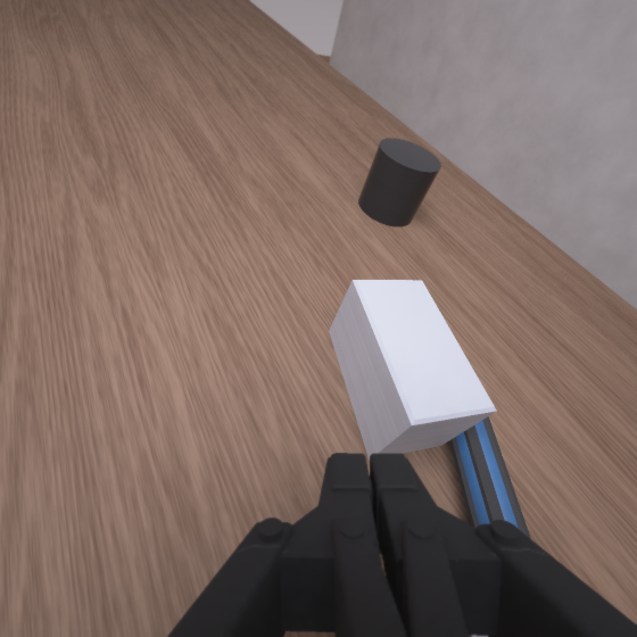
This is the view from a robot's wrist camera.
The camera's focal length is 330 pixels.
(1) Compared with the cylinder near [397, 182], is the screwdriver near [485, 478] farther from the camera? True or false?
Solution: false
(2) Compared with point [421, 83], is the block near [404, 367] farther from the camera? True or false?
Solution: false
(3) Compared with point [522, 507], is point [512, 263] farther from the camera? True or false?
Solution: true
(4) Compared with point [507, 406], is point [87, 141] farther from the camera? True or false?
Solution: true
